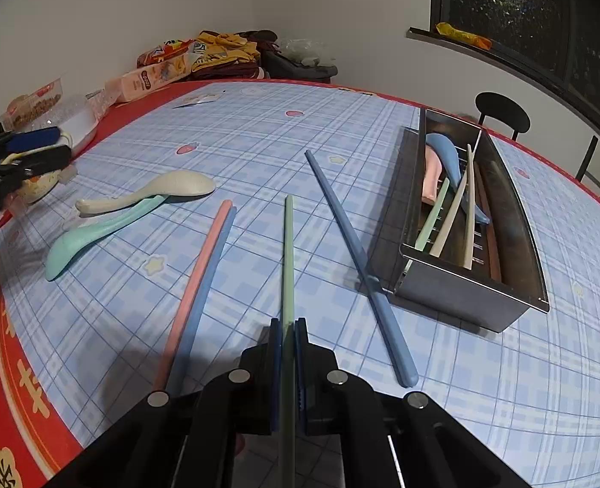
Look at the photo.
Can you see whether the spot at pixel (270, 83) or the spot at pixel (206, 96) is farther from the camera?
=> the spot at pixel (270, 83)
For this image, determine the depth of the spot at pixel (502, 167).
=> 191 mm
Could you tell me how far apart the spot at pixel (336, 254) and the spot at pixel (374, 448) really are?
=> 128 mm
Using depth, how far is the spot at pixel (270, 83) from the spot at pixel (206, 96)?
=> 149 mm
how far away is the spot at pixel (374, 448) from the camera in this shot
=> 46 mm
